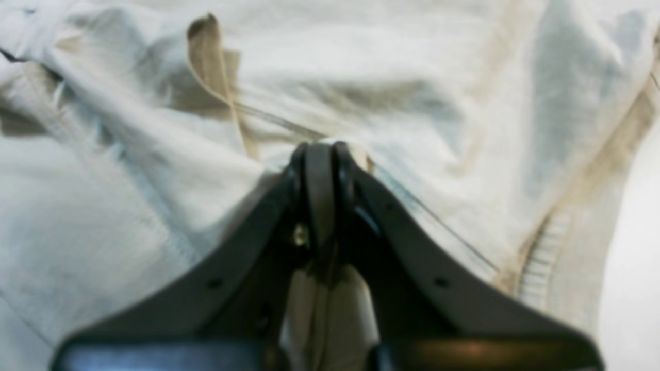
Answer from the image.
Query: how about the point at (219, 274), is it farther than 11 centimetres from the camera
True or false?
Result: false
